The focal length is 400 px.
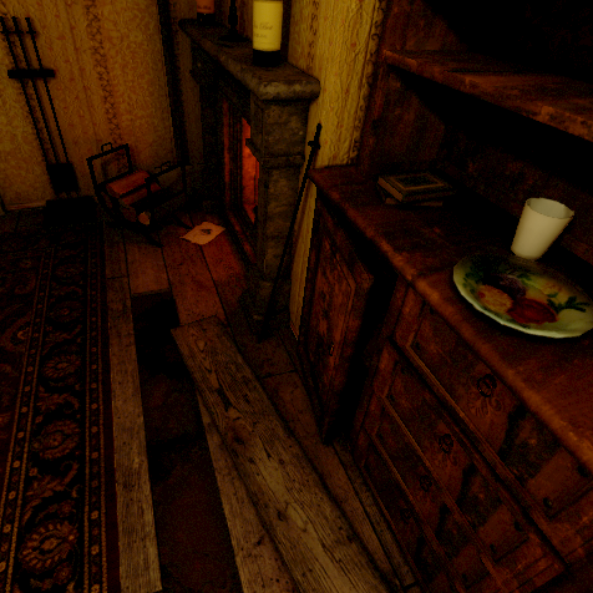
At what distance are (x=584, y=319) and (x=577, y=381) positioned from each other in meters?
0.17

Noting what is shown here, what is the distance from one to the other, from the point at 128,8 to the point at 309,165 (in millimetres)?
1885

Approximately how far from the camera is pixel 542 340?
873 millimetres

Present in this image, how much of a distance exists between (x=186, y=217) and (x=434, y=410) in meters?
2.43

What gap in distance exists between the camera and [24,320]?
6.65ft

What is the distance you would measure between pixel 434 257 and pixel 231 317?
4.46 feet

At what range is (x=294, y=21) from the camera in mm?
1479

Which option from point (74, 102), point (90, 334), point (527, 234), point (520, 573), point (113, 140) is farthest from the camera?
point (113, 140)

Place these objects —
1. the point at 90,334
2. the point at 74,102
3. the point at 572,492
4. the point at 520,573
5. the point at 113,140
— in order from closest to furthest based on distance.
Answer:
the point at 572,492, the point at 520,573, the point at 90,334, the point at 74,102, the point at 113,140

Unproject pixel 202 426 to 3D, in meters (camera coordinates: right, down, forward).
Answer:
(-0.41, 0.56, 1.71)

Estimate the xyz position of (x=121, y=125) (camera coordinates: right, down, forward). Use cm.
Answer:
(-126, -123, 276)

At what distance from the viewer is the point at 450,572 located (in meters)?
1.16

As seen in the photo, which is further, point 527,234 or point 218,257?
point 218,257

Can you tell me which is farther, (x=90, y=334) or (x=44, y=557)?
(x=90, y=334)

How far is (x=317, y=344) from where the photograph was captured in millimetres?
1695

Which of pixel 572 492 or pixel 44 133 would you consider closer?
pixel 572 492

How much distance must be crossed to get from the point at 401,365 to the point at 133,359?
1.34m

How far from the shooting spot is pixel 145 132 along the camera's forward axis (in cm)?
285

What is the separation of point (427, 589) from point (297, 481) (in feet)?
1.70

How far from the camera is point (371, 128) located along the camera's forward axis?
136 centimetres

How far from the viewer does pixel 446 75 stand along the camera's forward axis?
101 cm

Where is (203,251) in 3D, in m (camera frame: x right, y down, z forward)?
(-0.64, -0.31, 2.67)

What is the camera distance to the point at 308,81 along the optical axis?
4.50ft
